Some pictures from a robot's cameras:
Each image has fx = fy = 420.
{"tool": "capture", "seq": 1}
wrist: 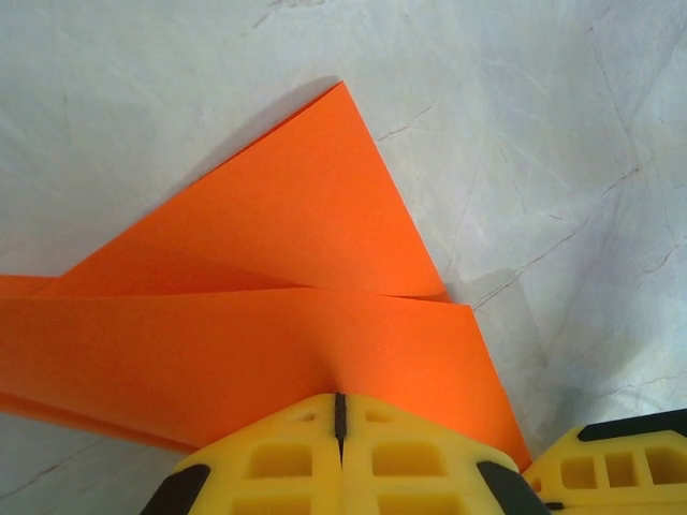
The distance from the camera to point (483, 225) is 112 mm.
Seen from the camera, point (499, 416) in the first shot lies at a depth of 127 mm.
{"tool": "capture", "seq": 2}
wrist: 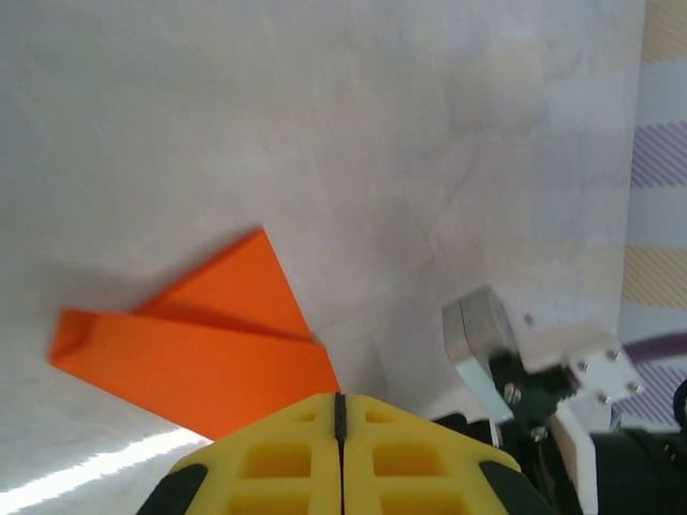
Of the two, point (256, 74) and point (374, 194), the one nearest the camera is point (256, 74).
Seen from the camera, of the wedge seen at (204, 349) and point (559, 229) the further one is point (559, 229).
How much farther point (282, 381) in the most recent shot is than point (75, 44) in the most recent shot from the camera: 51 mm.
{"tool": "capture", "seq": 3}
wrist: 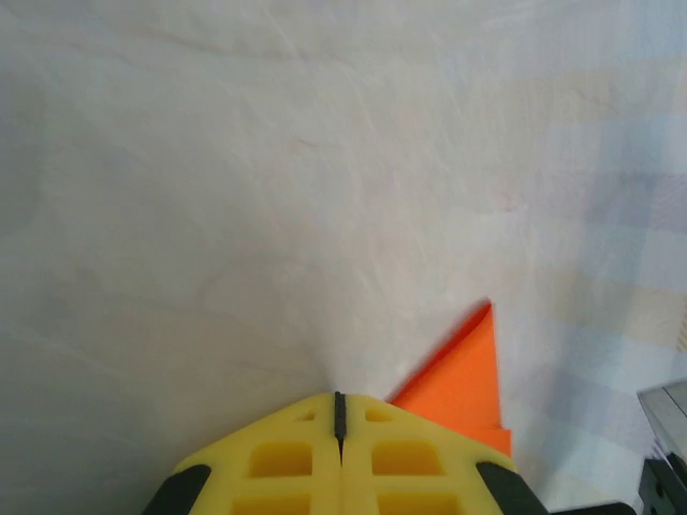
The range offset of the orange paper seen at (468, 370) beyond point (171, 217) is 73 mm.
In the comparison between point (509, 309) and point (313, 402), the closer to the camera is point (313, 402).
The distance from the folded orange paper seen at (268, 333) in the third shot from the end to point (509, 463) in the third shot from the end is 46 mm.
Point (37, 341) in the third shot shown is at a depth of 53 mm.
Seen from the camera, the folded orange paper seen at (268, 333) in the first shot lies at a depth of 79 mm.
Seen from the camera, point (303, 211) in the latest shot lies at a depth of 79 mm.
